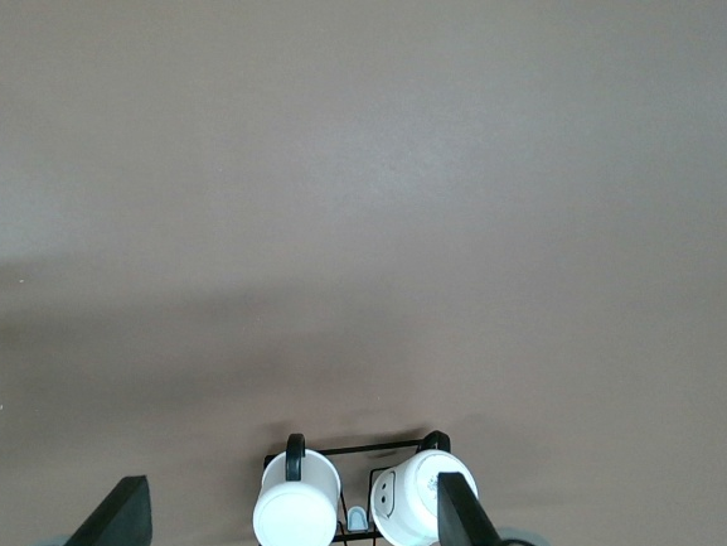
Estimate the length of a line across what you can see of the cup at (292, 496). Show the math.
True size: about 8.0 cm
Edge pixels: (261, 489), (337, 508)
Apparent size = sqrt((337 - 261)^2 + (508 - 489)^2) = 78 px
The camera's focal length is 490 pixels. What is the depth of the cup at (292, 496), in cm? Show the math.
Depth = focal length * true size / apparent size = 490 * 8.0 / 78 = 50.3 cm
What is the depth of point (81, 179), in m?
0.580
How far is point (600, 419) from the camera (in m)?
0.624
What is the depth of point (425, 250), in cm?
59.0
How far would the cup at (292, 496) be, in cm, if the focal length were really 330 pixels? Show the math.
Depth = focal length * true size / apparent size = 330 * 8.0 / 78 = 33.8 cm
